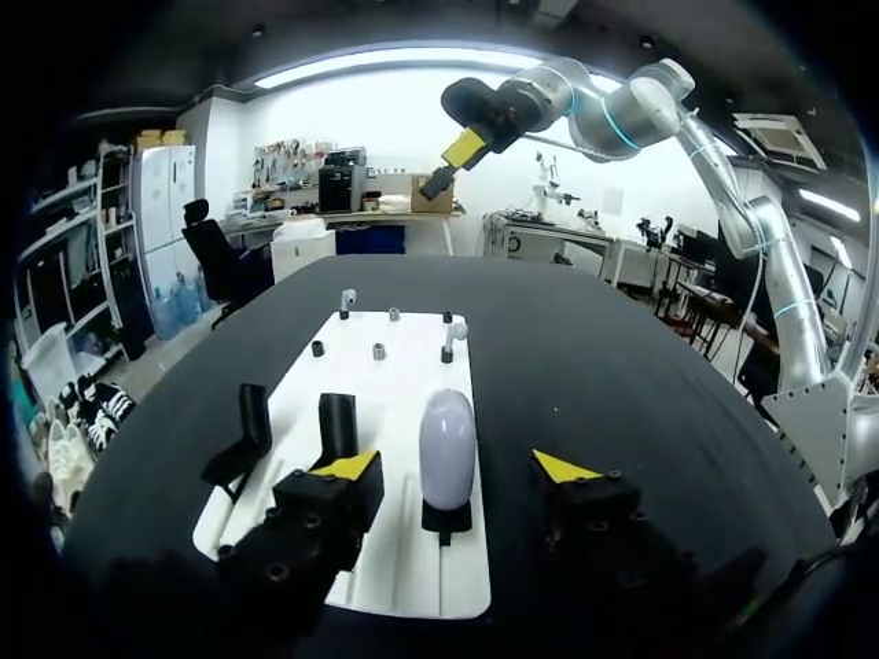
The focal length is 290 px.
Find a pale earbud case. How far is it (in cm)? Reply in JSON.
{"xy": [448, 451], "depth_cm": 10.5}
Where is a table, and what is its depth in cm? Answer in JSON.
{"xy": [618, 372], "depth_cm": 27.1}
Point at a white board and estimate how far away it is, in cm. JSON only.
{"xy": [377, 398], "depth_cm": 20.6}
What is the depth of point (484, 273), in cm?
54.4
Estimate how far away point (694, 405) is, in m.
0.223
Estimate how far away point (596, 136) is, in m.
0.303
